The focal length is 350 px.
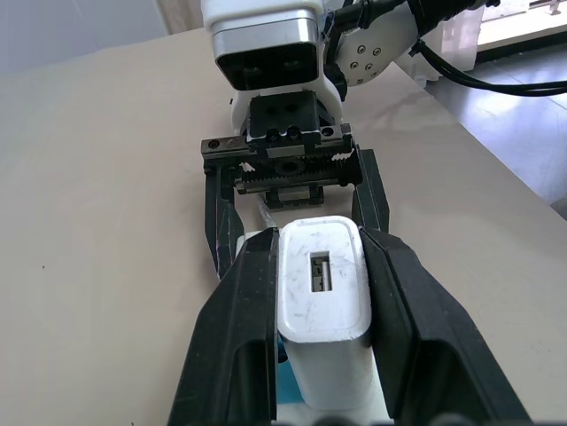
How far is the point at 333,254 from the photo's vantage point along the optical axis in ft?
0.289

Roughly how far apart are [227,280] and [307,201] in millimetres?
128

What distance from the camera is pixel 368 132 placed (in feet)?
0.834

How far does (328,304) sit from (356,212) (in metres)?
0.083

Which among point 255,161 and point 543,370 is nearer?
point 543,370

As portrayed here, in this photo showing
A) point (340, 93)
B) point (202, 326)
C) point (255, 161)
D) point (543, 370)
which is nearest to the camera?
point (202, 326)

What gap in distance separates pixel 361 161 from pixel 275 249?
91 millimetres

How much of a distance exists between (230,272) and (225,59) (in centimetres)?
8.0

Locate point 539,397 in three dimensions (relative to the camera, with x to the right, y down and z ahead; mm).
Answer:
(90, 64, 120)

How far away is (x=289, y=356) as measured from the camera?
0.085m

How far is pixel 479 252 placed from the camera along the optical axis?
166 millimetres

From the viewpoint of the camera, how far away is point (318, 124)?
152mm

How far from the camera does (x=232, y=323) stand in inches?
2.49

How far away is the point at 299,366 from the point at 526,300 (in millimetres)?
116

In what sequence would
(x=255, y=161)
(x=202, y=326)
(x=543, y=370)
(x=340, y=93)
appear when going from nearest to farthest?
(x=202, y=326), (x=543, y=370), (x=255, y=161), (x=340, y=93)

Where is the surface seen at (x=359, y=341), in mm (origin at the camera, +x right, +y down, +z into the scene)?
(16, 27, 75)

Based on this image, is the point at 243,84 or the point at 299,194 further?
the point at 299,194

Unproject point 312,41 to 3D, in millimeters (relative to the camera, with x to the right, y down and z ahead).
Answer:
(10, -58, 116)

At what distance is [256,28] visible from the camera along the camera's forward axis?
0.116m

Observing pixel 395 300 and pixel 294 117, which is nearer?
pixel 395 300

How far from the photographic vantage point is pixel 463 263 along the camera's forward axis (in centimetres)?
16.3

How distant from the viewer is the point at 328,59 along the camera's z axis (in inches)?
8.35

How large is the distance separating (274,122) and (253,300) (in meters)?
0.104
